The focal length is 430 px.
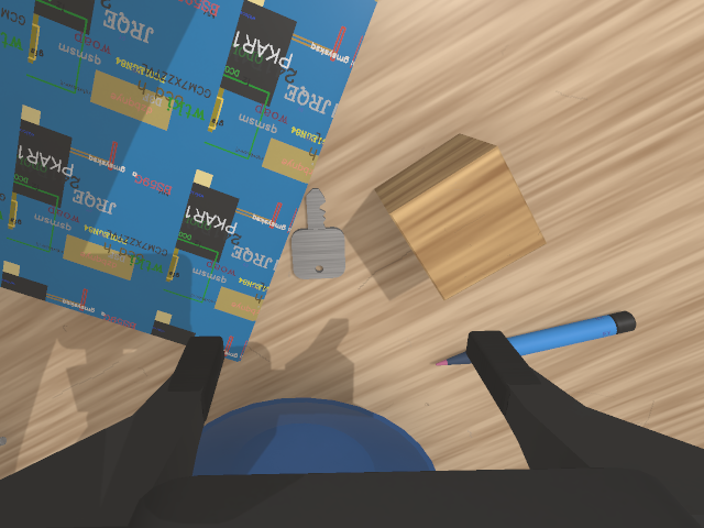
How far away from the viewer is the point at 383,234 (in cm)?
21.3

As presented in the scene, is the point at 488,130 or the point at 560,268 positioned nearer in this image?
the point at 488,130

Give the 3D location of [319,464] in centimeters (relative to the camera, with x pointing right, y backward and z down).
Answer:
(-2.0, -26.2, 12.1)

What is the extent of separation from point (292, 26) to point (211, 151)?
5.4 cm

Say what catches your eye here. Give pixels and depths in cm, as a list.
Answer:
- key (318, 243): 20.9 cm
- book (124, 149): 16.4 cm
- pen (562, 336): 23.2 cm
- block (461, 213): 16.6 cm
- plate (306, 440): 25.4 cm

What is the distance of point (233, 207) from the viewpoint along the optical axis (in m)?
0.177

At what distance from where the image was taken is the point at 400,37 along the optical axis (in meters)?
0.181

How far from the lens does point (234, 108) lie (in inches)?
6.39

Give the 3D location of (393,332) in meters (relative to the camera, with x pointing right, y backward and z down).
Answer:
(0.021, -0.235, 0.037)

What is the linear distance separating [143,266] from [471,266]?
13.8 centimetres

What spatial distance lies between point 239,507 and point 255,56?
15.4 cm

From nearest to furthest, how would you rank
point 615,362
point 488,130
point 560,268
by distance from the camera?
point 488,130, point 560,268, point 615,362

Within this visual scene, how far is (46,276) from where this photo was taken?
0.181 m

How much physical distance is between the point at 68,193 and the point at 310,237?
0.105m

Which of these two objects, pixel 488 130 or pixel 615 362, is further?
pixel 615 362

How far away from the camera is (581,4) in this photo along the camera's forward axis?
184 mm

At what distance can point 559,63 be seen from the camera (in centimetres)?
19.1

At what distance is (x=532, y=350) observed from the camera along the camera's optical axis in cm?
23.3
